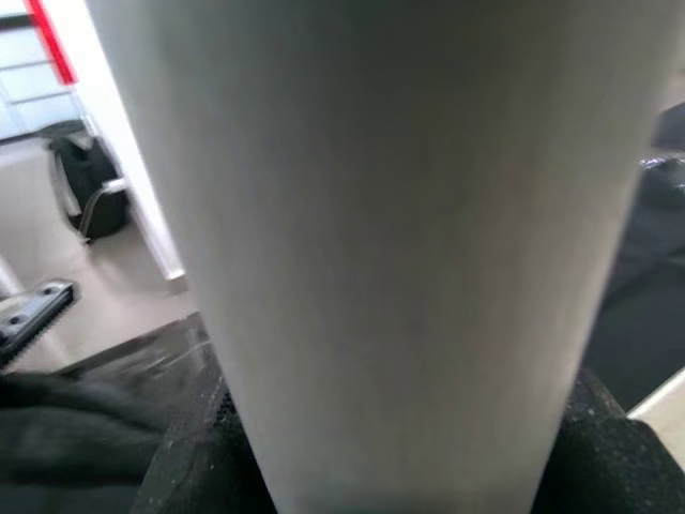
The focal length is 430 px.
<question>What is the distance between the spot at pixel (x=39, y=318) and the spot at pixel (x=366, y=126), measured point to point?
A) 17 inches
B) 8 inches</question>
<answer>B)</answer>
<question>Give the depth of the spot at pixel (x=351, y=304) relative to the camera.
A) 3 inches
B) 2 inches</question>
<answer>B)</answer>
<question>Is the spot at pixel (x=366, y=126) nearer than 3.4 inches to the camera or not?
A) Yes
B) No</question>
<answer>A)</answer>
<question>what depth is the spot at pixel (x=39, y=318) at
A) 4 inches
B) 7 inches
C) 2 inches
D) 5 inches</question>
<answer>B)</answer>
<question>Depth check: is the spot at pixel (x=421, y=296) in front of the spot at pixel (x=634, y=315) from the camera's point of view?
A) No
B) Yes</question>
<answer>B)</answer>
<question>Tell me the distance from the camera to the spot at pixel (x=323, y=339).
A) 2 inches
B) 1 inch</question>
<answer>A)</answer>
